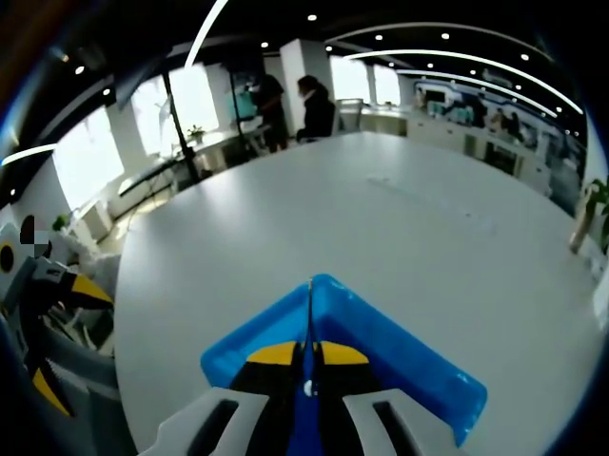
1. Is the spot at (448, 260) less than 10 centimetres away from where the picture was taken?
no
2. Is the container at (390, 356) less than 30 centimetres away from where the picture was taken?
yes
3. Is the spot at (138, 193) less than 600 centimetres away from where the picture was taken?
yes
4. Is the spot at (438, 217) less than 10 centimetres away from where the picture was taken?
no
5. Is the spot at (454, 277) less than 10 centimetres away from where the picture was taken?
no
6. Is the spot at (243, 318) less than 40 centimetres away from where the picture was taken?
yes
